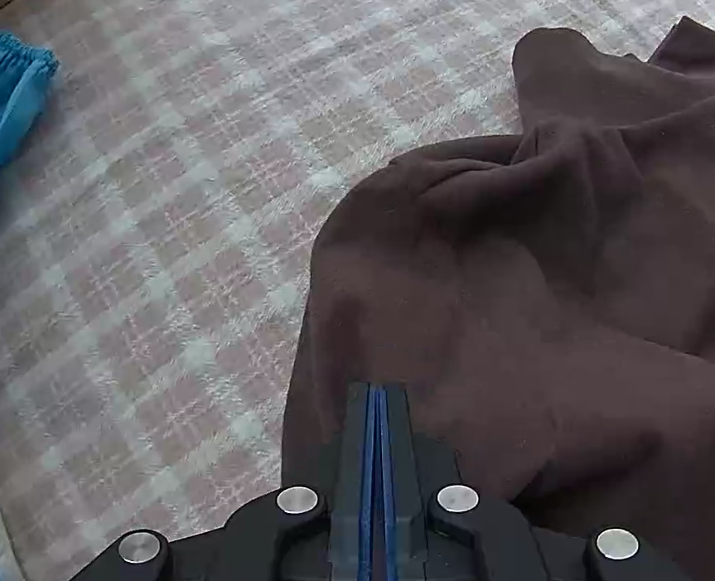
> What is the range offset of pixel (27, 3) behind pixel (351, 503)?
approx. 19.0 centimetres
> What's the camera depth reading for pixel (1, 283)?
approx. 21.9 centimetres
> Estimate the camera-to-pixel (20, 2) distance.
approx. 27.2 centimetres
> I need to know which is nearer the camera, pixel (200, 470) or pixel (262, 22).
pixel (200, 470)
